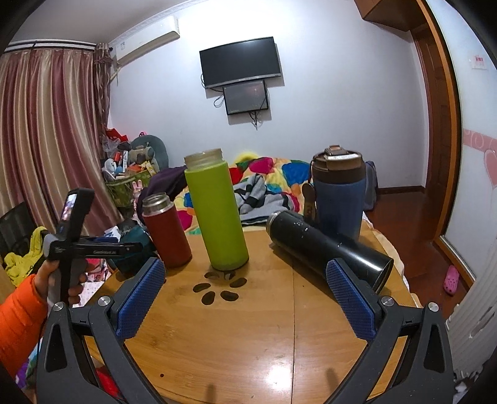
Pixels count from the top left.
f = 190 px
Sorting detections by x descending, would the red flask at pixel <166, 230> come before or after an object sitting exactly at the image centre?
after
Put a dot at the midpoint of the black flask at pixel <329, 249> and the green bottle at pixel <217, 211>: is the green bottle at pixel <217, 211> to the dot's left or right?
left
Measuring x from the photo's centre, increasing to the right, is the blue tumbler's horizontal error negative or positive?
positive
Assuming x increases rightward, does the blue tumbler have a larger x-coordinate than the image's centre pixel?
yes
